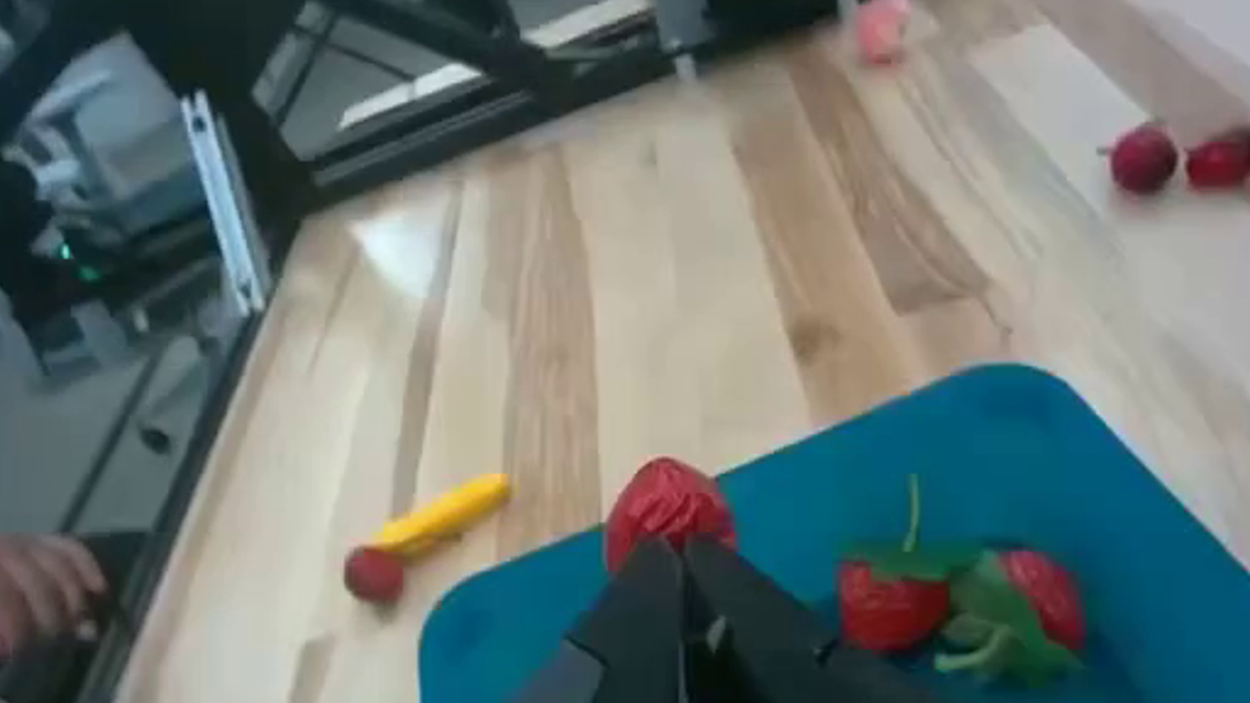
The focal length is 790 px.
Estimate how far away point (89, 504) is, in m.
1.853
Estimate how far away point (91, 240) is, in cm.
64.3
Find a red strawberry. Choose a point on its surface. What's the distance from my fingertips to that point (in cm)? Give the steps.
Where the fingertips would meet: at (677, 562), depth: about 10.9 cm
Red strawberry: at (894, 609), depth: about 22.1 cm
Forward = object depth - fingertip depth = 22.1 - 10.9 = 11.2 cm
Right of the fingertips: about 7.2 cm
Down from the fingertips: about 3.2 cm
Distance = sqrt(forward^2 + right^2 + down^2) = sqrt(11.2^2 + 7.2^2 + 3.2^2) = 13.7 cm
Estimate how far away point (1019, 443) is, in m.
0.211
